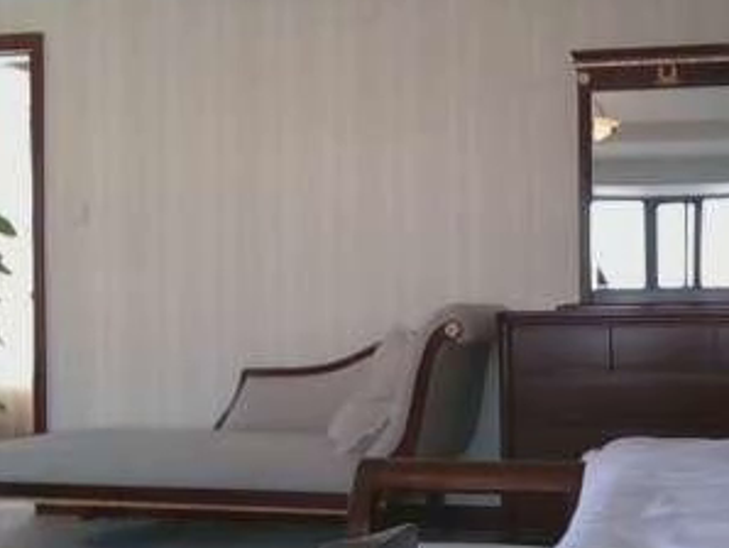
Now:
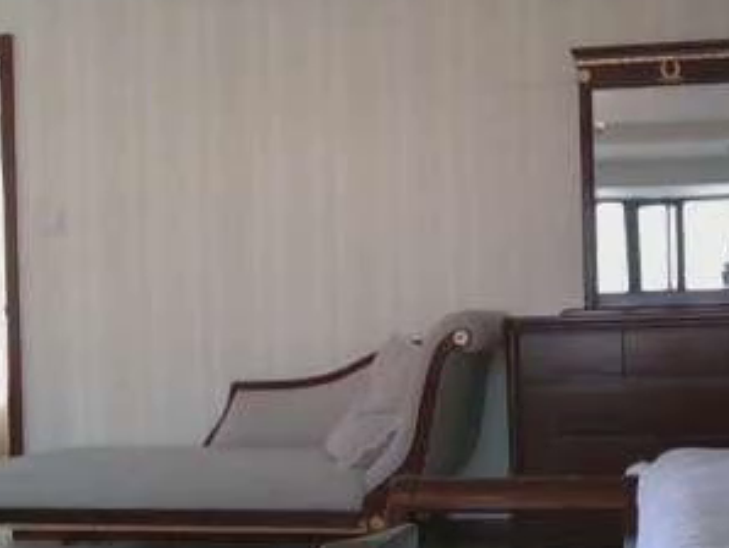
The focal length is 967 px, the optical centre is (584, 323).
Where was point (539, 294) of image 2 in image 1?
[538, 290]
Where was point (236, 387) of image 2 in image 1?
[245, 374]
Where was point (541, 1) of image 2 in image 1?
[544, 4]
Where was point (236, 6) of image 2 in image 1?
[252, 7]
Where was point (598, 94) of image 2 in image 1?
[597, 95]
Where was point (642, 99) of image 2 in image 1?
[641, 100]
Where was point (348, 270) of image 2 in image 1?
[355, 263]
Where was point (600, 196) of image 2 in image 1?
[597, 195]
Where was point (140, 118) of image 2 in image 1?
[161, 114]
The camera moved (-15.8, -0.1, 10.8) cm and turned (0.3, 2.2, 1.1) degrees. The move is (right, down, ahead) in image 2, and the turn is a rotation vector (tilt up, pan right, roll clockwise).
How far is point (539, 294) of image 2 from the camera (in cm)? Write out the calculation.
In image 1: (538, 290)
Lens distortion: small
Corrected for the turn = (538, 290) rotated by (-0.3, -2.2, -1.1) degrees = (500, 296)
Disparity in x = 500 − 539 = -39 px
Pixels from centre = 500 − 584 = -84 px
Depth = (focal length × move right − pixels from centre × move ahead) ÷ disparity = (967 × (-15.8) − (-84) × 10.8) ÷ (-39) = (-15278.6 − (-907.2)) ÷ (-39) = -14371.4 ÷ (-39) = 368.5 cm
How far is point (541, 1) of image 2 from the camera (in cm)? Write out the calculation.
In image 1: (544, 4)
Lens distortion: small
Corrected for the turn = (544, 4) rotated by (-0.3, -2.2, -1.1) degrees = (501, 10)
Disparity in x = 501 − 541 = -40 px
Pixels from centre = 501 − 584 = -83 px
Depth = (focal length × move right − pixels from centre × move ahead) ÷ disparity = (967 × (-15.8) − (-83) × 10.8) ÷ (-40) = (-15278.6 − (-896.4)) ÷ (-40) = -14382.2 ÷ (-40) = 359.6 cm
